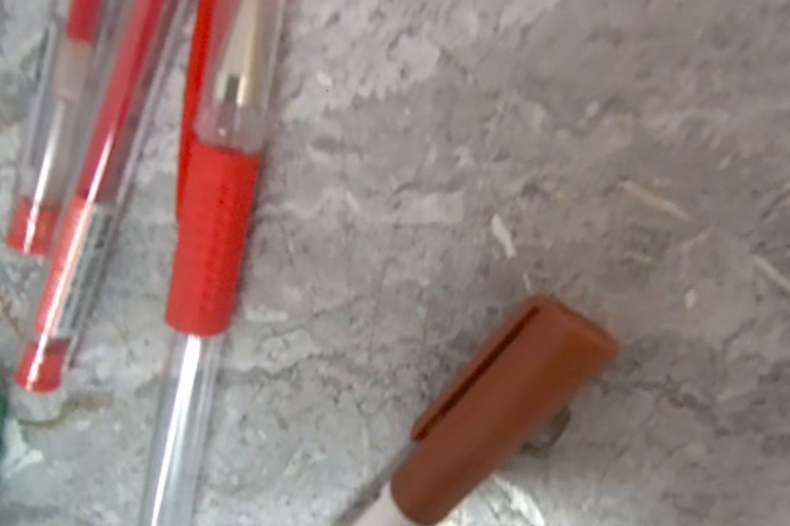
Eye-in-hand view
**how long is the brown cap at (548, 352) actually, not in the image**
Around 41 mm long.

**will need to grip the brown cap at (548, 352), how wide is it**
Around 14 mm, I'd say.

